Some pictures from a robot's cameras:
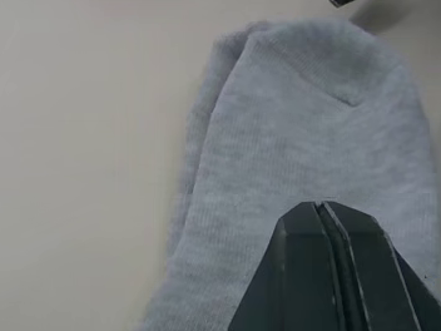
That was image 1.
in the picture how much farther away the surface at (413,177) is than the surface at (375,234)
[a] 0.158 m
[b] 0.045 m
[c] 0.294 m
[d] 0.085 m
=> d
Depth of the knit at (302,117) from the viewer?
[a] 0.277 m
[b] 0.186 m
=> b
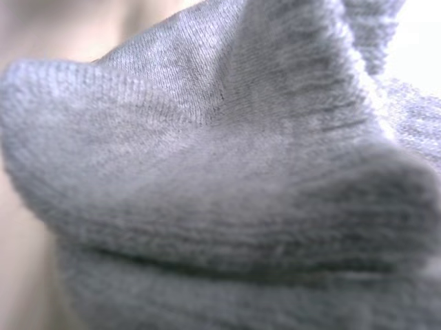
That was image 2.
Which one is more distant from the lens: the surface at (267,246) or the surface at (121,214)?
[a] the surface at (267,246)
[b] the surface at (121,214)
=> b
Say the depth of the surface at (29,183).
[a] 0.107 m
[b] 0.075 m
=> a
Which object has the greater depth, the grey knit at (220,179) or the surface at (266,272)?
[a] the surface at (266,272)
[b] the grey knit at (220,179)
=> b
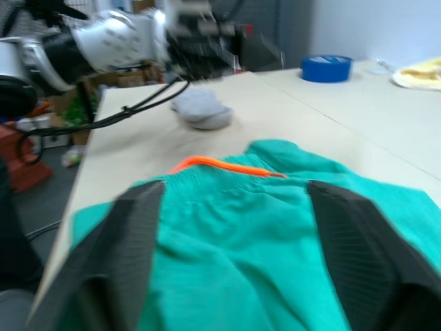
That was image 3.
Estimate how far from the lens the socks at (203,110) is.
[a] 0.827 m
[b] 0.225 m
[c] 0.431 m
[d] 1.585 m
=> c
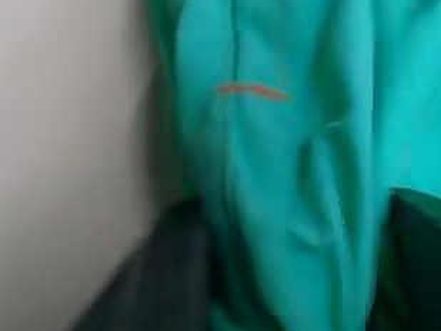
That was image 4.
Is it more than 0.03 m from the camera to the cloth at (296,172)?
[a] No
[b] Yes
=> b
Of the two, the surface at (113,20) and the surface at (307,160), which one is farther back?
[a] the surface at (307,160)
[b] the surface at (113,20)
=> b
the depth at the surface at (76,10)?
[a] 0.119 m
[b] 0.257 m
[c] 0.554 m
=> a
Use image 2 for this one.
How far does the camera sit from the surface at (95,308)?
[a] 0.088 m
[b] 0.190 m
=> a
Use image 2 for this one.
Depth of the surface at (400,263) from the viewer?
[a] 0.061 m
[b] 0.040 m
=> a
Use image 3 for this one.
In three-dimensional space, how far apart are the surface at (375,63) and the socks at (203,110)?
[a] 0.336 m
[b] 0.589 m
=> b
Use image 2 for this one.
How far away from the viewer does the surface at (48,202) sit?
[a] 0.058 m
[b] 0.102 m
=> b
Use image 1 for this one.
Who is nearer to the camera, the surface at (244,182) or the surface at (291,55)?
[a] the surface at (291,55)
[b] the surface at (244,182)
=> b
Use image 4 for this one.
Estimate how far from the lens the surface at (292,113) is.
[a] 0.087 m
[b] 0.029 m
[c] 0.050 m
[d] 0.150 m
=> a
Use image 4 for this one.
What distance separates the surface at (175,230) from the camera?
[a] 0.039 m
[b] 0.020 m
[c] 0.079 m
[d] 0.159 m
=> c
